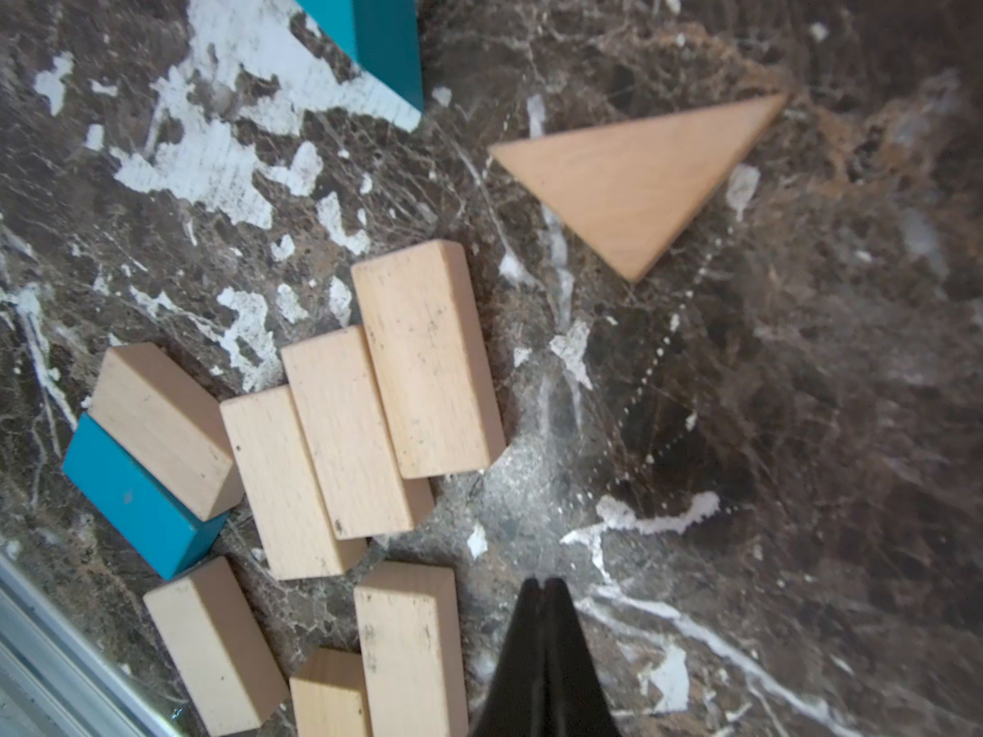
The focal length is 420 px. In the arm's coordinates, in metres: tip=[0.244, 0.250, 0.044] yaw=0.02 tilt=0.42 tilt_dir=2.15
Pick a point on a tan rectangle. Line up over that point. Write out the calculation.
Tan rectangle: pixel (414, 290)
Where the gripper would land: (569, 528)
Offset right in the picture ≈ -0.040 m
Offset up in the picture ≈ 0.067 m
Picture right, in the arm's axes = (cos(yaw), sin(yaw)) = (cos(0.02), sin(0.02)) = (1.000, 0.020)
Picture up, in the arm's axes = (-sin(yaw), cos(yaw)) = (-0.020, 1.000)
Move = offset right × picture right + offset up × picture up = -0.040 × (1.000, 0.020) + 0.067 × (-0.020, 1.000) = (-0.041, 0.066) m
Goal = tip + move = (0.244, 0.250) + (-0.041, 0.066) = (0.203, 0.316) m
Length of the move = √((-0.041)² + 0.066²) = 0.078 m
Lined up already (within 0.02 m)? 0.078 ≥ 0.02, so no
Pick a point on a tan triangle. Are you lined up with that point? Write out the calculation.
Tan triangle: pixel (629, 178)
Where the gripper would land: (569, 528)
Offset right in the picture ≈ 0.018 m
Offset up in the picture ≈ 0.086 m
Picture right, in the arm's axes = (cos(yaw), sin(yaw)) = (cos(0.02), sin(0.02)) = (1.000, 0.020)
Picture up, in the arm's axes = (-sin(yaw), cos(yaw)) = (-0.020, 1.000)
Move = offset right × picture right + offset up × picture up = 0.018 × (1.000, 0.020) + 0.086 × (-0.020, 1.000) = (0.016, 0.086) m
Goal = tip + move = (0.244, 0.250) + (0.016, 0.086) = (0.260, 0.336) m
Length of the move = √(0.016² + 0.086²) = 0.087 m
Lined up (within 0.02 m)? 0.087 ≥ 0.02, so no
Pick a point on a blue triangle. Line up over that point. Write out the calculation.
Blue triangle: pixel (368, 20)
Where the gripper would land: (569, 528)
Offset right in the picture ≈ -0.042 m
Offset up in the picture ≈ 0.123 m
Picture right, in the arm's axes = (cos(yaw), sin(yaw)) = (cos(0.02), sin(0.02)) = (1.000, 0.020)
Picture up, in the arm's axes = (-sin(yaw), cos(yaw)) = (-0.020, 1.000)
Move = offset right × picture right + offset up × picture up = -0.042 × (1.000, 0.020) + 0.123 × (-0.020, 1.000) = (-0.044, 0.122) m
Goal = tip + move = (0.244, 0.250) + (-0.044, 0.122) = (0.200, 0.372) m
Length of the move = √((-0.044)² + 0.122²) = 0.130 m
Lined up already (within 0.02 m)? 0.130 ≥ 0.02, so no
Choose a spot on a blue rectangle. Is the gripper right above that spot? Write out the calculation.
Blue rectangle: pixel (153, 520)
Where the gripper would land: (569, 528)
Offset right in the picture ≈ -0.151 m
Offset up in the picture ≈ -0.009 m
Picture right, in the arm's axes = (cos(yaw), sin(yaw)) = (cos(0.02), sin(0.02)) = (1.000, 0.020)
Picture up, in the arm's axes = (-sin(yaw), cos(yaw)) = (-0.020, 1.000)
Move = offset right × picture right + offset up × picture up = -0.151 × (1.000, 0.020) + (-0.009) × (-0.020, 1.000) = (-0.151, -0.012) m
Goal = tip + move = (0.244, 0.250) + (-0.151, -0.012) = (0.093, 0.238) m
Length of the move = √((-0.151)² + (-0.012)²) = 0.151 m
Lined up (within 0.02 m)? 0.151 ≥ 0.02, so no
